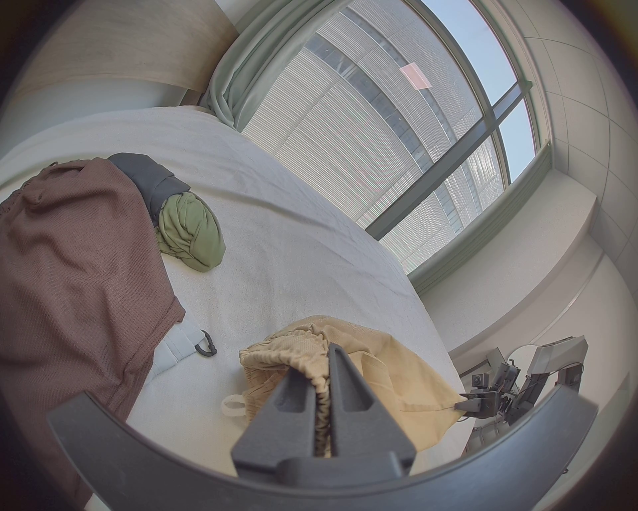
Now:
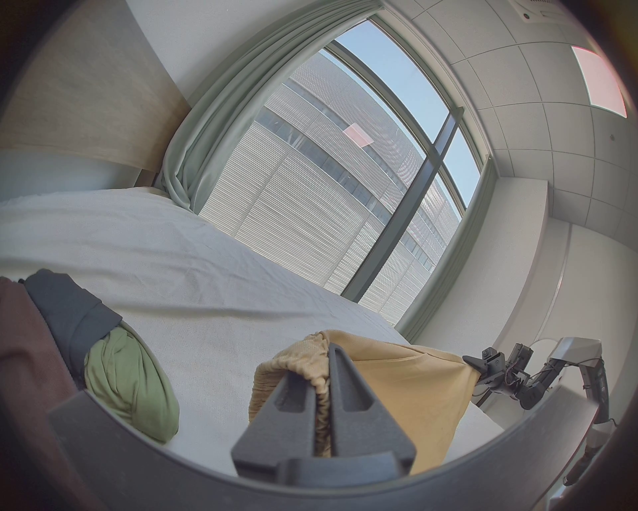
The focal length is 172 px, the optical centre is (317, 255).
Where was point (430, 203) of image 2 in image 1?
[476, 163]
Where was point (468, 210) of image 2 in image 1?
[513, 185]
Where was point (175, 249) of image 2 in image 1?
[224, 155]
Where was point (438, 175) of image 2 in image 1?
[490, 138]
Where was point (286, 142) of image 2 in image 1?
[335, 71]
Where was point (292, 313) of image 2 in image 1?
[318, 224]
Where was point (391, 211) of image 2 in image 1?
[434, 160]
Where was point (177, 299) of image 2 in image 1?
[228, 188]
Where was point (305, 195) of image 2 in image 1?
[348, 125]
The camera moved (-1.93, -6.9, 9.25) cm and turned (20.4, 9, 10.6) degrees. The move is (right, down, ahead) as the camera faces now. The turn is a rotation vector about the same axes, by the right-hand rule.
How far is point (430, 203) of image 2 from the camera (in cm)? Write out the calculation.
In image 1: (476, 163)
Lens distortion: too large to triangulate
Depth: about 150.2 cm
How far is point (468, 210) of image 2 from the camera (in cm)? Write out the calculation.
In image 1: (513, 185)
Lens distortion: too large to triangulate
Depth: about 157.5 cm
